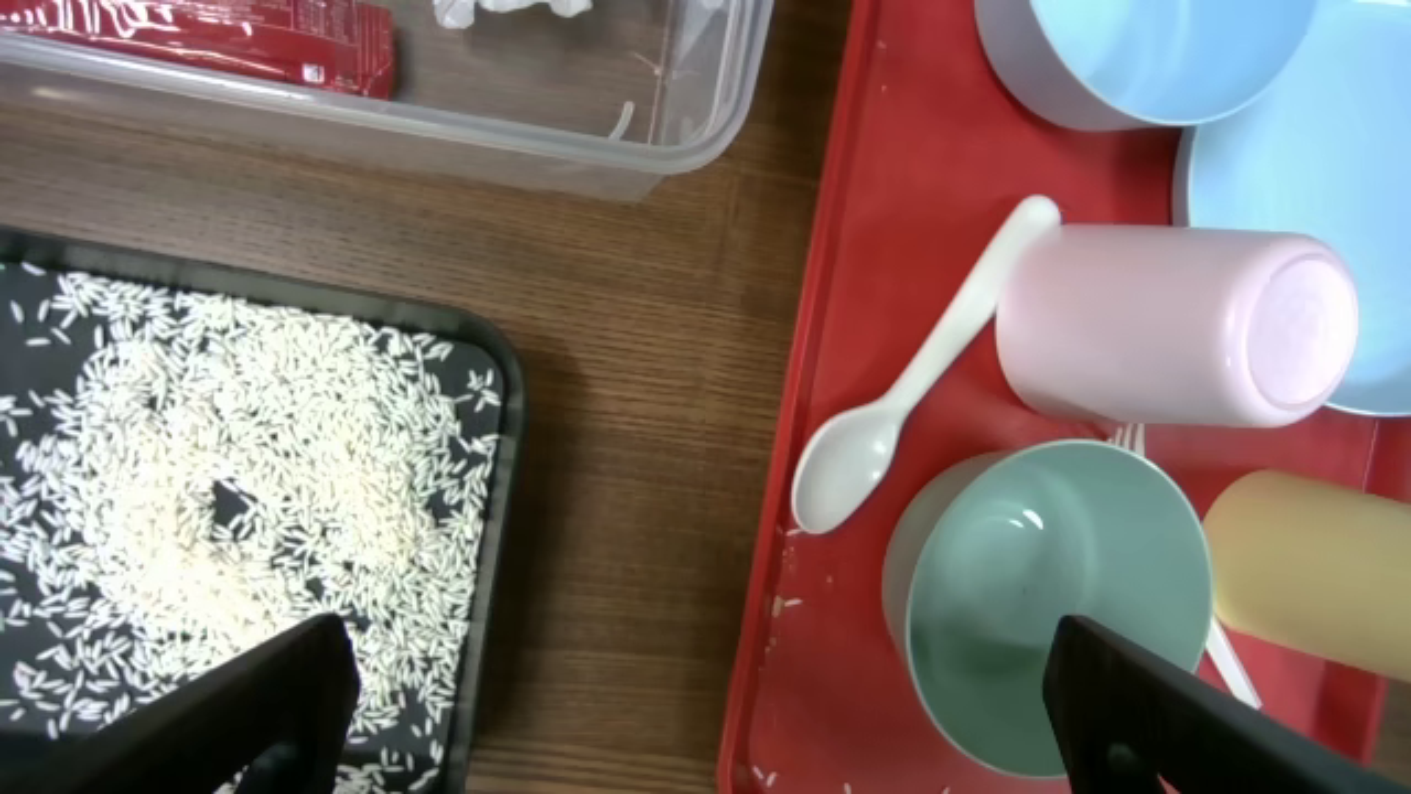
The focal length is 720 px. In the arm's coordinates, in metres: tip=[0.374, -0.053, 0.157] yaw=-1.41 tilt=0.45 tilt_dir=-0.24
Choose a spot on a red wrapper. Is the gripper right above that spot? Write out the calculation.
Red wrapper: pixel (305, 43)
Where the gripper would land: (616, 471)
Offset right in the image ≈ -0.103 m
Offset up in the image ≈ 0.143 m
Image right, in the arm's axes = (cos(yaw), sin(yaw)) = (cos(-1.41), sin(-1.41)) = (0.160, -0.987)
Image up, in the arm's axes = (-sin(yaw), cos(yaw)) = (0.987, 0.160)
Move = offset right × image right + offset up × image up = -0.103 × (0.160, -0.987) + 0.143 × (0.987, 0.160) = (0.125, 0.125) m
Goal = tip + move = (0.374, -0.053) + (0.125, 0.125) = (0.499, 0.072) m
Length of the move = √(0.125² + 0.125²) = 0.177 m
Lined up (within 0.02 m)? 0.177 ≥ 0.02, so no
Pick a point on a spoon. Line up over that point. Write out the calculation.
Spoon: pixel (845, 459)
Where the gripper would land: (616, 471)
Offset right in the image ≈ 0.086 m
Offset up in the image ≈ 0.004 m
Image right, in the arm's axes = (cos(yaw), sin(yaw)) = (cos(-1.41), sin(-1.41)) = (0.160, -0.987)
Image up, in the arm's axes = (-sin(yaw), cos(yaw)) = (0.987, 0.160)
Move = offset right × image right + offset up × image up = 0.086 × (0.160, -0.987) + 0.004 × (0.987, 0.160) = (0.018, -0.084) m
Goal = tip + move = (0.374, -0.053) + (0.018, -0.084) = (0.392, -0.137) m
Length of the move = √(0.018² + (-0.084)²) = 0.086 m
Already lined up (within 0.02 m)? 0.086 ≥ 0.02, so no
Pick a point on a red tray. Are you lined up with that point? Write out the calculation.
Red tray: pixel (942, 153)
Where the gripper would land: (616, 471)
Offset right in the image ≈ 0.124 m
Offset up in the image ≈ 0.123 m
Image right, in the arm's axes = (cos(yaw), sin(yaw)) = (cos(-1.41), sin(-1.41)) = (0.160, -0.987)
Image up, in the arm's axes = (-sin(yaw), cos(yaw)) = (0.987, 0.160)
Move = offset right × image right + offset up × image up = 0.124 × (0.160, -0.987) + 0.123 × (0.987, 0.160) = (0.141, -0.103) m
Goal = tip + move = (0.374, -0.053) + (0.141, -0.103) = (0.515, -0.156) m
Length of the move = √(0.141² + (-0.103)²) = 0.175 m
Lined up (within 0.02 m)? 0.175 ≥ 0.02, so no
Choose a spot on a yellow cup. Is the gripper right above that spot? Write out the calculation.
Yellow cup: pixel (1310, 539)
Where the gripper would land: (616, 471)
Offset right in the image ≈ 0.263 m
Offset up in the image ≈ -0.025 m
Image right, in the arm's axes = (cos(yaw), sin(yaw)) = (cos(-1.41), sin(-1.41)) = (0.160, -0.987)
Image up, in the arm's axes = (-sin(yaw), cos(yaw)) = (0.987, 0.160)
Move = offset right × image right + offset up × image up = 0.263 × (0.160, -0.987) + (-0.025) × (0.987, 0.160) = (0.017, -0.264) m
Goal = tip + move = (0.374, -0.053) + (0.017, -0.264) = (0.391, -0.317) m
Length of the move = √(0.017² + (-0.264)²) = 0.265 m
Lined up (within 0.02 m)? 0.265 ≥ 0.02, so no
